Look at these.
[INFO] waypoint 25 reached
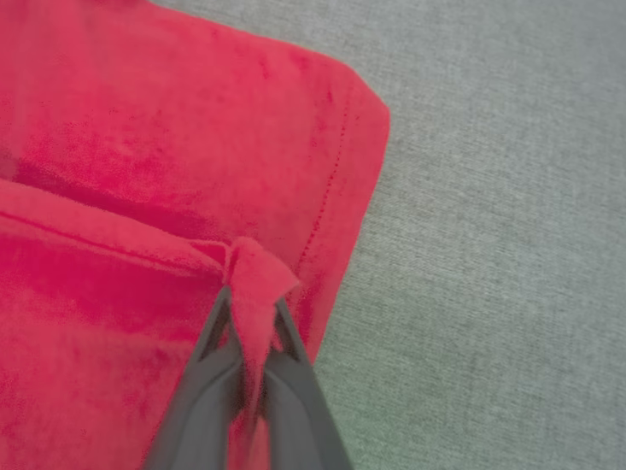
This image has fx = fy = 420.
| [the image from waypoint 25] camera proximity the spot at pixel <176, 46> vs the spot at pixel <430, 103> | spot at pixel <176, 46> |
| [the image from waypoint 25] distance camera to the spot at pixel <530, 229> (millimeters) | 181 |
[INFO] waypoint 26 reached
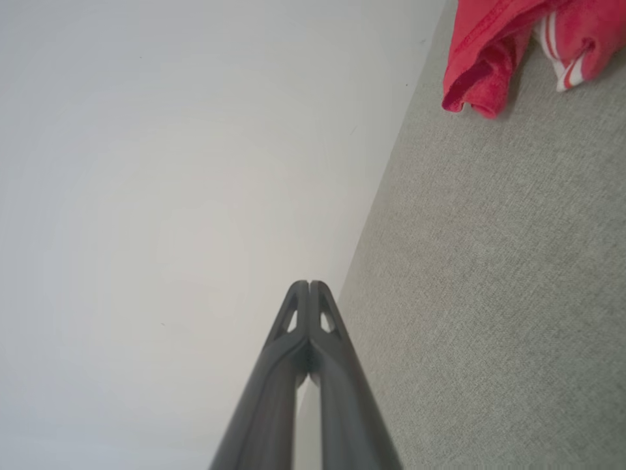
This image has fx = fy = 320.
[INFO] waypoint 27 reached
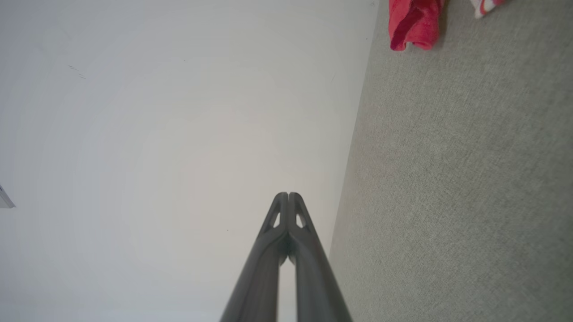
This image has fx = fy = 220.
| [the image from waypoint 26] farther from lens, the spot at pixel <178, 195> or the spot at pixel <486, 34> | spot at pixel <178, 195> |
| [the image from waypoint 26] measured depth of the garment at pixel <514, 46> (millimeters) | 179 |
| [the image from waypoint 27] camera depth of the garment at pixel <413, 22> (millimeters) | 170 |
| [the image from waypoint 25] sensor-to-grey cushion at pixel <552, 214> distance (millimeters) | 185 |
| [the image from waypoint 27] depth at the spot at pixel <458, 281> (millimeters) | 153 |
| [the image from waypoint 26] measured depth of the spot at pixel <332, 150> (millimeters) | 557 |
